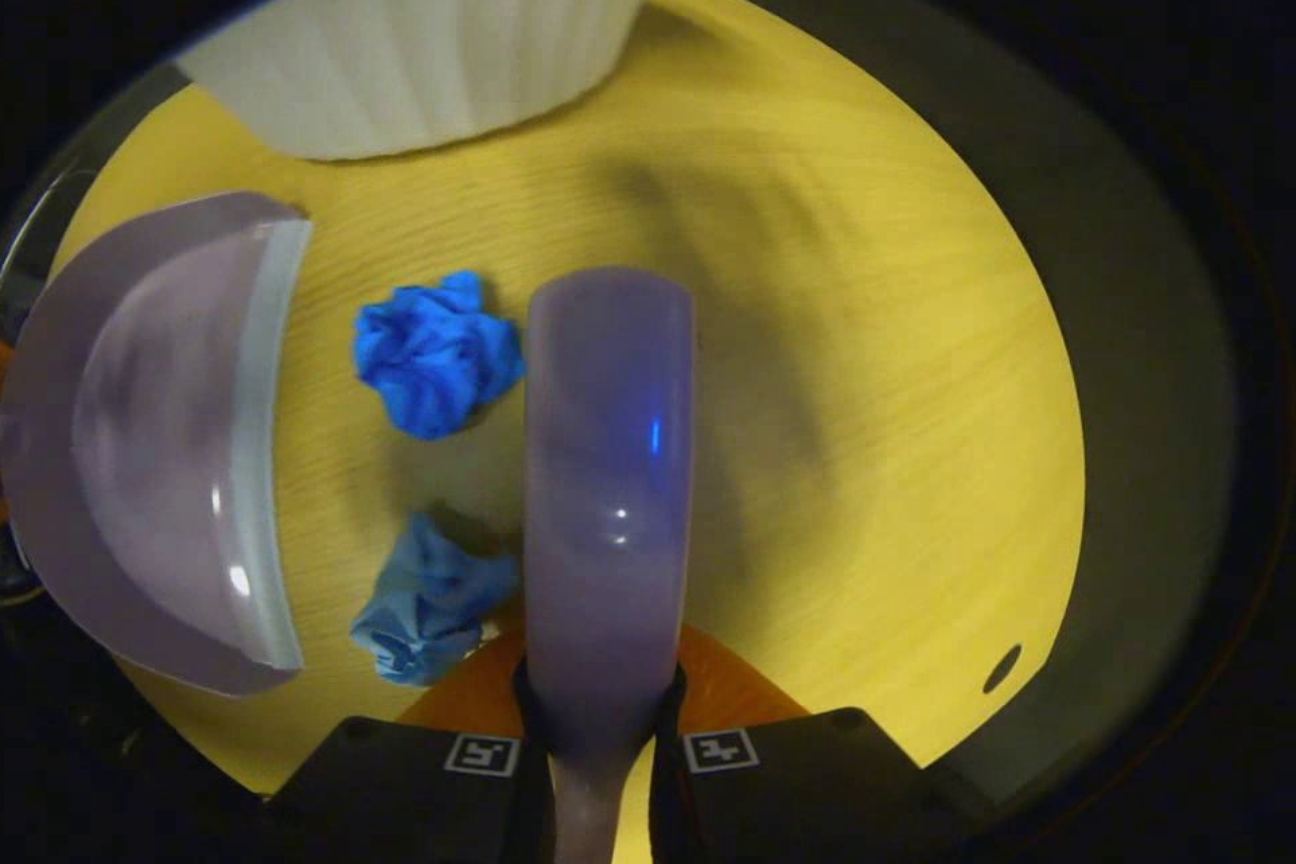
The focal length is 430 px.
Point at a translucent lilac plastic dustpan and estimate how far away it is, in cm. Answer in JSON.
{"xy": [613, 316], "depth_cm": 8.0}
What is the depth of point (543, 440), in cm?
8.6
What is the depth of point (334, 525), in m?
0.131
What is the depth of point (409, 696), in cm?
13.7
